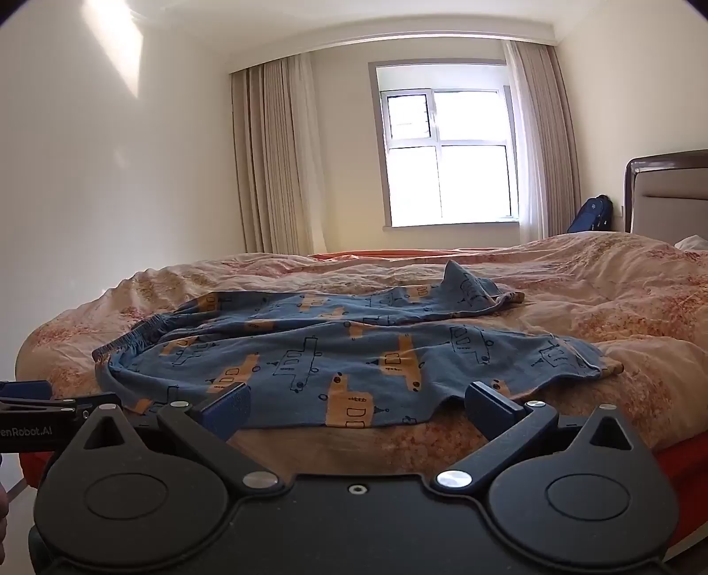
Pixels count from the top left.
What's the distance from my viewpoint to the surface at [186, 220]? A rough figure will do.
From the look of it, the surface at [186, 220] is 2.2 m from the camera.

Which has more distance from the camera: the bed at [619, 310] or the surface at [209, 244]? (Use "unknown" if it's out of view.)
Depth comparison of the surface at [209, 244] and the bed at [619, 310]: the farther is the surface at [209, 244].

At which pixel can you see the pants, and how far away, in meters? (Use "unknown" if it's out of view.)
[336, 358], 0.4 m

